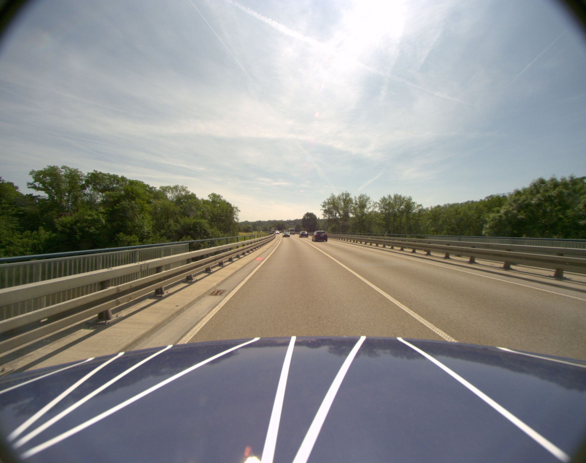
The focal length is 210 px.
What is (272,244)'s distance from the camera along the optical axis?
981 inches

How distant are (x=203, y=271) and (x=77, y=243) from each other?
5560 cm

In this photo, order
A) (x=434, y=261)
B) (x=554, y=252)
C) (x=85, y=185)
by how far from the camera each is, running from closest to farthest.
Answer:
(x=554, y=252) < (x=434, y=261) < (x=85, y=185)

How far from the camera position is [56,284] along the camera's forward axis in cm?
340

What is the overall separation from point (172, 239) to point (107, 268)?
5113cm

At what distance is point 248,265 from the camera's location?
32.7ft

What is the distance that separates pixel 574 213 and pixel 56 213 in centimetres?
10257

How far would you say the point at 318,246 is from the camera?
1980 cm

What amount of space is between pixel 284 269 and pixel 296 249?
9.02 metres

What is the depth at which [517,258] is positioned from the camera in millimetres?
6296

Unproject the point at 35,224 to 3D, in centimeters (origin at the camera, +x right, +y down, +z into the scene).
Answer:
(-7353, -253, 5840)

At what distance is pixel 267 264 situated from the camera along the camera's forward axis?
34.2 feet

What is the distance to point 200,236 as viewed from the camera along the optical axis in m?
53.8

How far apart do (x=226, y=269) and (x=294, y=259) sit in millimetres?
4269

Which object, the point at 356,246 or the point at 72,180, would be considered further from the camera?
the point at 72,180

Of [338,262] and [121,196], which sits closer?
[338,262]

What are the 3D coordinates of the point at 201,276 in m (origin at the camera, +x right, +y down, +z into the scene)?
(-3.22, 1.47, 7.16)

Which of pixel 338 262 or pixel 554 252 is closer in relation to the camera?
pixel 554 252

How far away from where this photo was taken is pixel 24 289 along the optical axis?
9.85ft

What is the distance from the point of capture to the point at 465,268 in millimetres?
7825

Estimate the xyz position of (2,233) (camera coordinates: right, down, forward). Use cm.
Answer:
(-5685, -6, 4008)

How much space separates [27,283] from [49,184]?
98411mm

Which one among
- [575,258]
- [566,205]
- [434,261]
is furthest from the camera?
[566,205]
